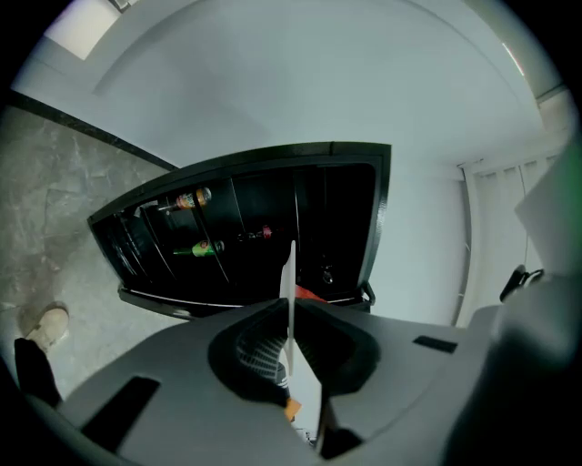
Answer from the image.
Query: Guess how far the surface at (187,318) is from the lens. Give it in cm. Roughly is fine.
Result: Close to 32 cm.
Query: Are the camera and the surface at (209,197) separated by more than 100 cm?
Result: no
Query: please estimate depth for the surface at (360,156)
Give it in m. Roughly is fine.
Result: Approximately 0.18 m.
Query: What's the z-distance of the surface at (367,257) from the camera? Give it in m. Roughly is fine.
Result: Somewhere near 0.28 m.
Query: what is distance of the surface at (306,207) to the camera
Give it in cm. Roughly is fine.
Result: Close to 51 cm.
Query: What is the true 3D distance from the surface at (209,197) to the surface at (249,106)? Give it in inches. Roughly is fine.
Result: I get 16 in.
